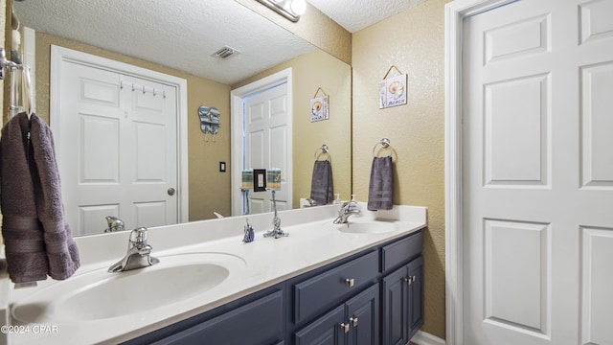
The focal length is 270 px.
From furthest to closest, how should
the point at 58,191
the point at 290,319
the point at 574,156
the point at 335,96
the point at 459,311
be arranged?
the point at 335,96
the point at 459,311
the point at 574,156
the point at 290,319
the point at 58,191

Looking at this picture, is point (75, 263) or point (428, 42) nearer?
point (75, 263)

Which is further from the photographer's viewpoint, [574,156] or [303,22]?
[303,22]

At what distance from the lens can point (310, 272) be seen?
92 cm

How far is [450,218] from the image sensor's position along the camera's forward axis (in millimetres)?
1539

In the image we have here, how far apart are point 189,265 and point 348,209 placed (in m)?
1.05

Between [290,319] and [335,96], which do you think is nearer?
[290,319]

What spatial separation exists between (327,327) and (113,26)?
1346 millimetres

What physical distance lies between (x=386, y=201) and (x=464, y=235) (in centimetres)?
47

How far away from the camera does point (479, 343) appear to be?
1503 mm

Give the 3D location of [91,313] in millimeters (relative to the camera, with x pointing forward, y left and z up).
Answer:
(725, 582, -382)

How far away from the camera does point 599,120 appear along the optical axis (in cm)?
121

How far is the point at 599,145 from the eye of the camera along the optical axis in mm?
1214

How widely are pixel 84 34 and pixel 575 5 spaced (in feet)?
6.78

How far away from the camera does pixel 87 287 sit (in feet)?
2.43

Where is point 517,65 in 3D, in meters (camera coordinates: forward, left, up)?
(1.39, -1.10, 0.55)

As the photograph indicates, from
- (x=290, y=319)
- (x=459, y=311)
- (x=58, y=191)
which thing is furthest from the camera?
(x=459, y=311)

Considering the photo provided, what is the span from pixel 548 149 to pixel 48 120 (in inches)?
81.6

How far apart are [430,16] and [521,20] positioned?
46 cm

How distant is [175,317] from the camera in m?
0.58

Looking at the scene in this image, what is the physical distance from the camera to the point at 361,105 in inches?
78.1

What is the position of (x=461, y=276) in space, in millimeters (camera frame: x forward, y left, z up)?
(1547, -893, -600)

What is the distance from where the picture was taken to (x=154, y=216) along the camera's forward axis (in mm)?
1076
